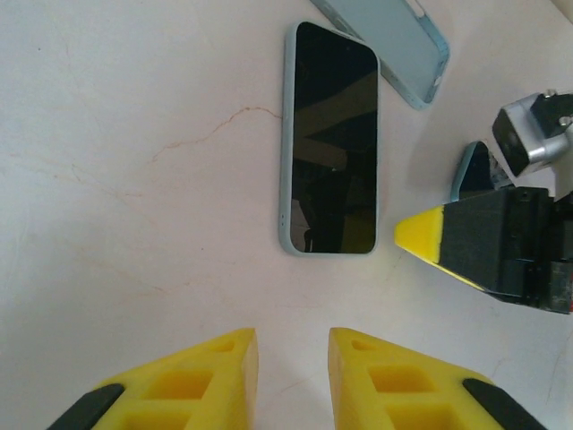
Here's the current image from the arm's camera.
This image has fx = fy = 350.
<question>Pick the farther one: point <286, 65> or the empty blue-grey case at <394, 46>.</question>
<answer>the empty blue-grey case at <394, 46></answer>
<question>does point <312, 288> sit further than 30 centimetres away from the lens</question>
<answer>no</answer>
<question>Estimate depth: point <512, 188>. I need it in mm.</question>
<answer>199 millimetres</answer>
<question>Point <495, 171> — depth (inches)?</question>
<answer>12.9 inches</answer>
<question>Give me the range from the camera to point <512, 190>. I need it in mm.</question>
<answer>197 millimetres</answer>
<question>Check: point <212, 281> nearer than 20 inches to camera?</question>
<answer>yes</answer>
